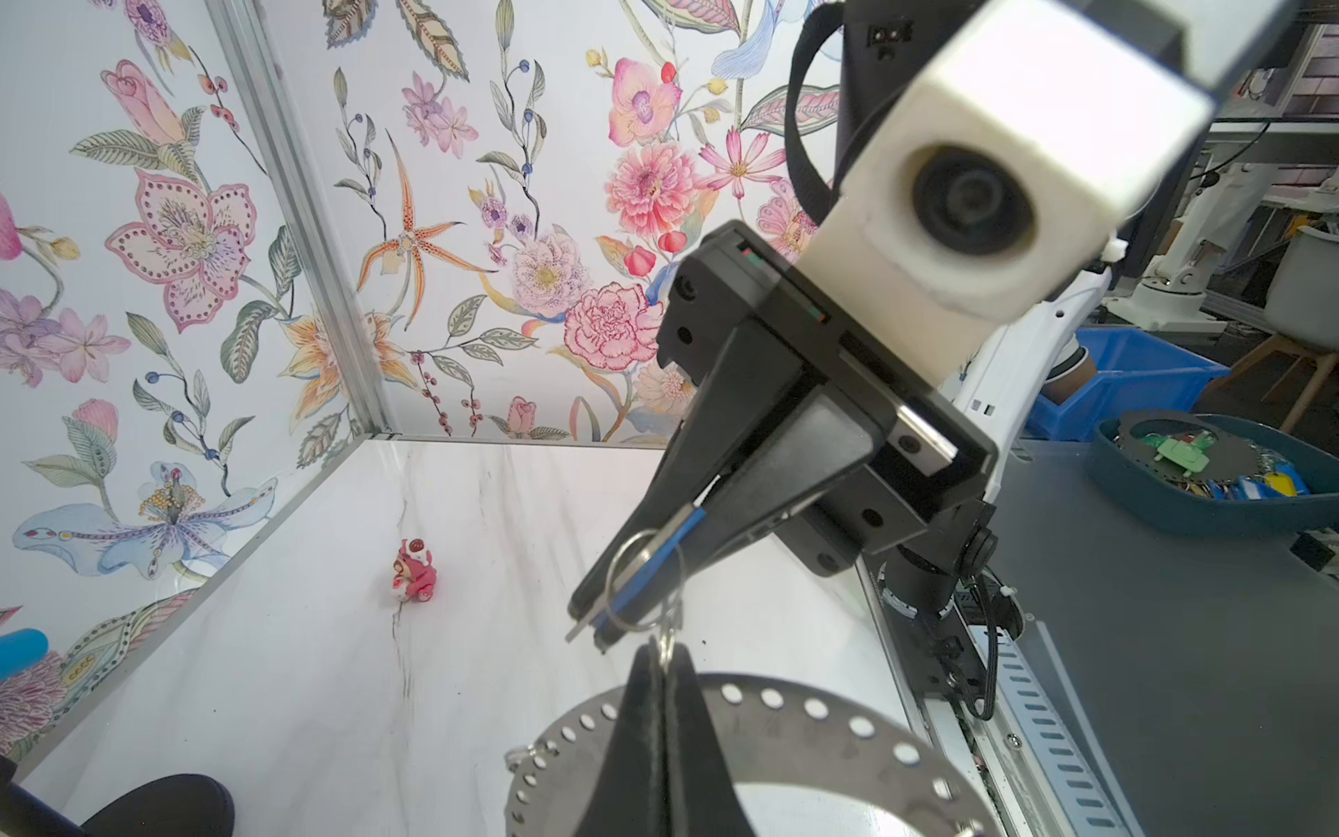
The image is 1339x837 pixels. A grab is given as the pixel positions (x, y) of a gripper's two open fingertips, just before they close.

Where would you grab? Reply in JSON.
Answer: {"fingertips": [[386, 582], [442, 555]]}

